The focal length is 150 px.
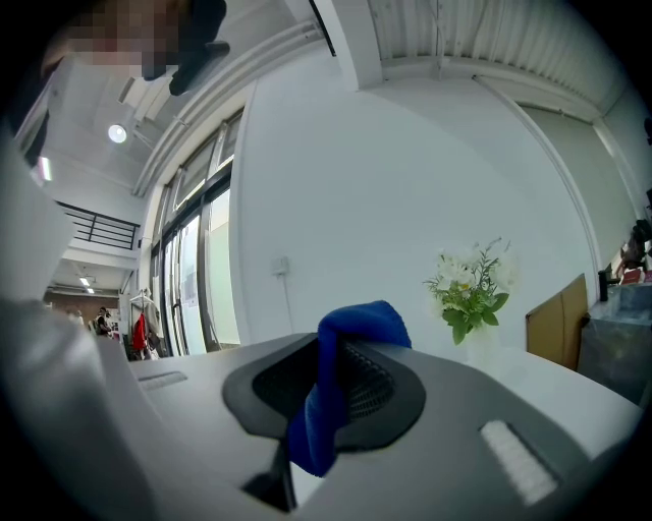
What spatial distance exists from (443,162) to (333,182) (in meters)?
0.54

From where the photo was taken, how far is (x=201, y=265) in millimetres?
1397

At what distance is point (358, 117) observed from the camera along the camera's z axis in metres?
0.73

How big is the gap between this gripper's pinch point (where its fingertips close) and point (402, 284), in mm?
541

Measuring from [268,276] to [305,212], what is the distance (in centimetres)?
37.9

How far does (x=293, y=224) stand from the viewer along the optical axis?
0.76m

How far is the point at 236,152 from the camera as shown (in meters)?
1.04

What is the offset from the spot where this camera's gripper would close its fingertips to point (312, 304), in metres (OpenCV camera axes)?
(-0.069, 0.152, 0.565)

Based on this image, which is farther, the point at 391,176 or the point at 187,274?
the point at 187,274

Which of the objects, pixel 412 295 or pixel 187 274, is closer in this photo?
pixel 412 295

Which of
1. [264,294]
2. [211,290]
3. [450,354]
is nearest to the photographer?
[450,354]

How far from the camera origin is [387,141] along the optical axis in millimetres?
649

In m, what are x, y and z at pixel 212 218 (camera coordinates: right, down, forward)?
(-1.398, -0.488, 1.563)

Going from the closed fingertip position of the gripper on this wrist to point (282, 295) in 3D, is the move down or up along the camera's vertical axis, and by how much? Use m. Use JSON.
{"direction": "down", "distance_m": 0.127}

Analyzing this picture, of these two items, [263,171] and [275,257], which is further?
[263,171]

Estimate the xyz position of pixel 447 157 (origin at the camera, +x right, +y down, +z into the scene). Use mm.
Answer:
(558, -480, 543)

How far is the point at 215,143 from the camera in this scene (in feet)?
5.91

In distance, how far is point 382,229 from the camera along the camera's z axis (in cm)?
61.2

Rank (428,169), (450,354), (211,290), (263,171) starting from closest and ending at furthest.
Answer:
1. (450,354)
2. (428,169)
3. (263,171)
4. (211,290)

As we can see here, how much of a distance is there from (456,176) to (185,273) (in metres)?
2.71

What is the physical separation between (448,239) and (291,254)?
2.265ft

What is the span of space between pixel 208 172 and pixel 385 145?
227.5cm

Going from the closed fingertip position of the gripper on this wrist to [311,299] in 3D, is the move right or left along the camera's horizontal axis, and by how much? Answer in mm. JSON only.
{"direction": "left", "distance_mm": 74}

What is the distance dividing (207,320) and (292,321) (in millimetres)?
1286

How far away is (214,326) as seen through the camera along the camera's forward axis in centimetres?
131.1

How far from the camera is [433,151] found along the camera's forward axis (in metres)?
0.57

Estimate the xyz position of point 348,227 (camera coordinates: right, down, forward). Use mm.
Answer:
(85, -137, 661)
